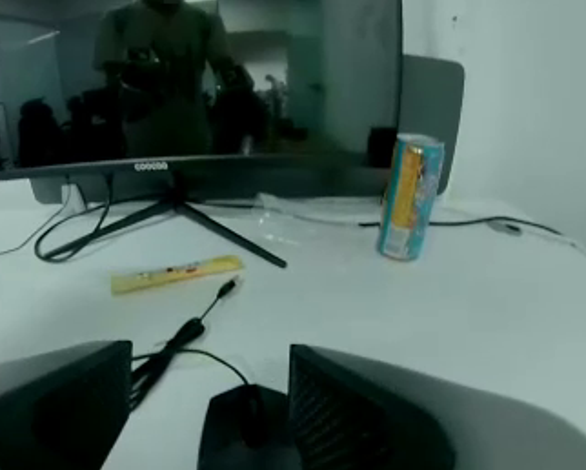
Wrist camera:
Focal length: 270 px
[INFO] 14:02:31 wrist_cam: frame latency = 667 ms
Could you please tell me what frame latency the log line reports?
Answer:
The log line reports a frame latency of 667 ms.
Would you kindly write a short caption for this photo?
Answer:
Robot gripper over a cluttered white desk
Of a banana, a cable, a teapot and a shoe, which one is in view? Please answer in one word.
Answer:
Cable
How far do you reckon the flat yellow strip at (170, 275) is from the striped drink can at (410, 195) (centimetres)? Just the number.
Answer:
27.8
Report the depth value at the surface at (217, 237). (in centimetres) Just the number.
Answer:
36.9
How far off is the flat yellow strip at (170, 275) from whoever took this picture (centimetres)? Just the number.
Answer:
28.1
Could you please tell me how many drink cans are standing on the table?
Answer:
There is one drink can on the table.
